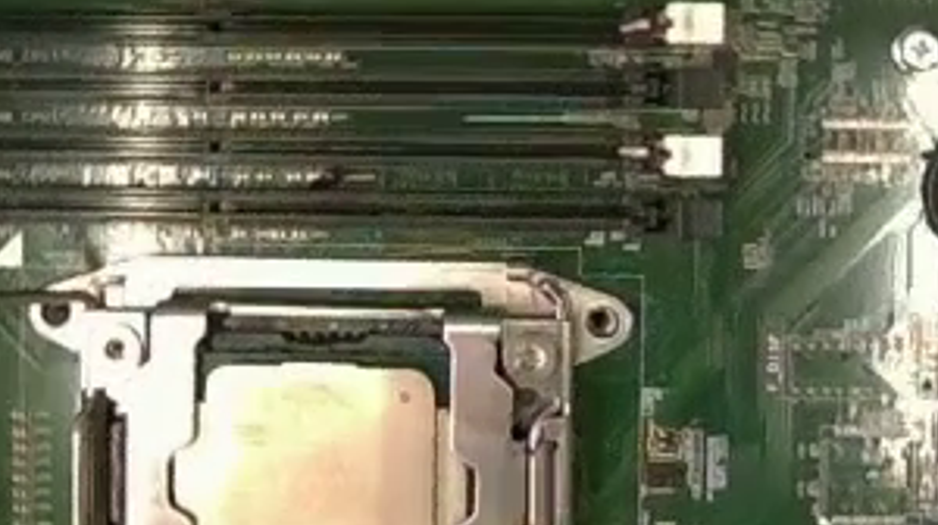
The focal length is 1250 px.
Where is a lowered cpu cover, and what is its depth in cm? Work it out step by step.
Pixel: (142, 464)
Endpoints: (72, 477), (569, 488)
Apparent size = sqrt((569 - 72)^2 + (488 - 477)^2) = 497 px
Actual size ≈ 8.3 cm
Distance from the camera = focal length * actual size / apparent size = 1250 * 8.3 / 497 = 20.9 cm
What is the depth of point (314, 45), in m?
0.211
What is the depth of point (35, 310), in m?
0.215
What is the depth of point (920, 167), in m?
0.209
